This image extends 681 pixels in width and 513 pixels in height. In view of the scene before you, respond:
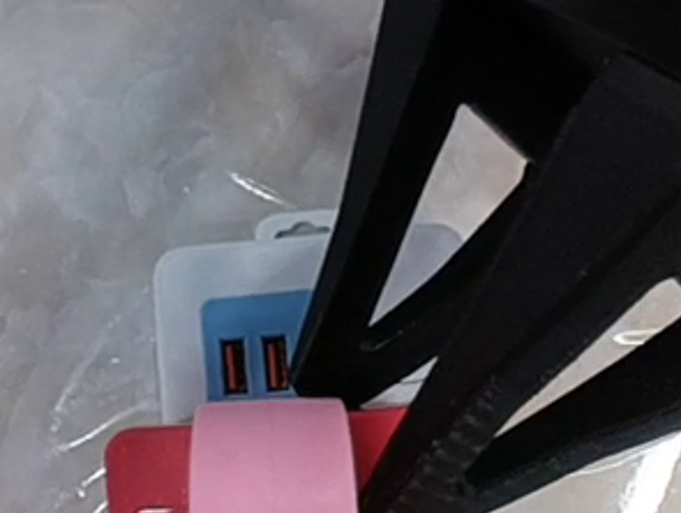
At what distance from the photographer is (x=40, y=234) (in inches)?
8.89

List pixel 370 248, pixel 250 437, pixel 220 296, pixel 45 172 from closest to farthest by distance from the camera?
pixel 250 437 < pixel 370 248 < pixel 220 296 < pixel 45 172

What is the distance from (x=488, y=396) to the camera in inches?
4.02

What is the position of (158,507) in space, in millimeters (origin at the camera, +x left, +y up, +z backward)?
(29, -41, -128)

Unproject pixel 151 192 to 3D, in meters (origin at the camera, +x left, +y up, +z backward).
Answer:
(0.054, 0.018, -0.231)

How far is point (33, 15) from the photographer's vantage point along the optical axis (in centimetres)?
23.9

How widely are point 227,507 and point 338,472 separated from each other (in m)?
0.01

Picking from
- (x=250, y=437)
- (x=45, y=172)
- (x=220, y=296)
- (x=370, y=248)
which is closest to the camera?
(x=250, y=437)

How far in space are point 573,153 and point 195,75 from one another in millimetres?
169

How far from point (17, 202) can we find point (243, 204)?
0.221ft

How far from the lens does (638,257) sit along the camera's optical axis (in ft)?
0.28

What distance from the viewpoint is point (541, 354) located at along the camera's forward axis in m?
0.10

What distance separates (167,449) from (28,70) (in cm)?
15.4

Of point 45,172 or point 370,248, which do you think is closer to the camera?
point 370,248

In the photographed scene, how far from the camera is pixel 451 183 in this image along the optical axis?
0.24m

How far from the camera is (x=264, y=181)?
23.4 centimetres

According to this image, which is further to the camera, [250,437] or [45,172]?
[45,172]

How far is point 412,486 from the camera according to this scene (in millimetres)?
114

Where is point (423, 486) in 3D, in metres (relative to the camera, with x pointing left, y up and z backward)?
(-0.012, -0.033, -0.115)

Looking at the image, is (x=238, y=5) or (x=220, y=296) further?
(x=238, y=5)

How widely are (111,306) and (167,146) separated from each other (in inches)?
1.94

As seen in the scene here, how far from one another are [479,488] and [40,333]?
0.15 metres

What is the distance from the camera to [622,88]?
0.09 m
